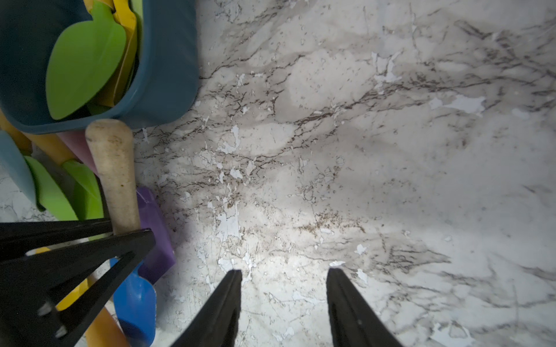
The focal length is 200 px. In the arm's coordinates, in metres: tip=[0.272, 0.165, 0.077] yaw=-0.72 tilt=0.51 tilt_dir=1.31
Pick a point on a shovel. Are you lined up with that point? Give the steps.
Shovel: pixel (109, 135)
Spot straight below the gripper: (300, 235)
Gap right in the picture ≈ -0.091 m
Gap up in the picture ≈ 0.068 m
Picture right, in the arm's axes = (cos(yaw), sin(yaw)) = (cos(-0.72), sin(-0.72)) = (0.752, -0.659)
Picture up, in the arm's axes = (-sin(yaw), cos(yaw)) = (0.659, 0.752)
Move = gap right * picture right + gap up * picture up = -0.091 * (0.752, -0.659) + 0.068 * (0.659, 0.752) = (-0.024, 0.111) m
Goal = tip + move = (0.272, 0.165) + (-0.024, 0.111) = (0.248, 0.276) m
Distance to move = sqrt((-0.024)^2 + 0.111^2) = 0.114 m
Lined up (within 0.02 m)? 0.114 >= 0.02, so no
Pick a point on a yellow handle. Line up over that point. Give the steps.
Yellow handle: pixel (49, 142)
Spot straight below the gripper: (300, 235)
Gap right in the picture ≈ -0.268 m
Gap up in the picture ≈ 0.077 m
Picture right, in the arm's axes = (cos(yaw), sin(yaw)) = (cos(-0.72), sin(-0.72)) = (0.752, -0.659)
Picture up, in the arm's axes = (-sin(yaw), cos(yaw)) = (0.659, 0.752)
Move = gap right * picture right + gap up * picture up = -0.268 * (0.752, -0.659) + 0.077 * (0.659, 0.752) = (-0.151, 0.235) m
Goal = tip + move = (0.272, 0.165) + (-0.151, 0.235) = (0.121, 0.400) m
Distance to move = sqrt((-0.151)^2 + 0.235^2) = 0.279 m
Lined up before the move (within 0.02 m)? 0.279 >= 0.02, so no
